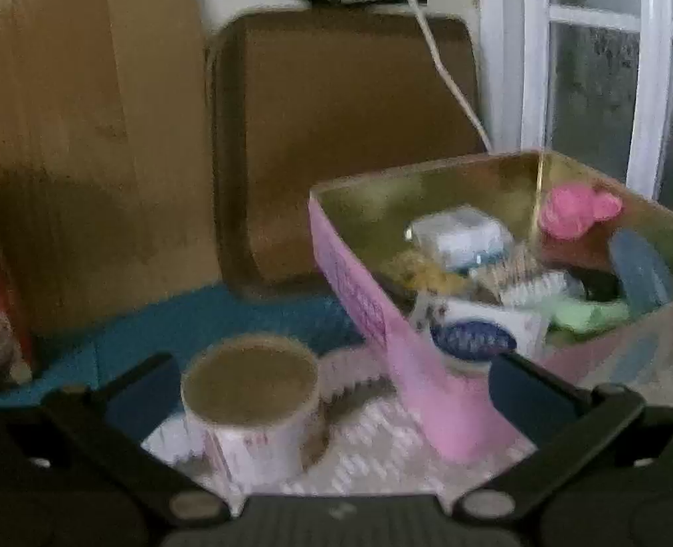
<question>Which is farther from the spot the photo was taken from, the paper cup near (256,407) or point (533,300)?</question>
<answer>point (533,300)</answer>
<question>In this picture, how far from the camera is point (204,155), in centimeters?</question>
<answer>47.6 cm</answer>
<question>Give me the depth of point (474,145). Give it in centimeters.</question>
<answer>61.2 cm</answer>
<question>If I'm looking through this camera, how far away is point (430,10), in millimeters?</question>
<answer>561 mm</answer>
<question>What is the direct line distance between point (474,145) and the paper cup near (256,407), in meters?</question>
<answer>0.481 m</answer>
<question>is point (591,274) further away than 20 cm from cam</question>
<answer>yes</answer>
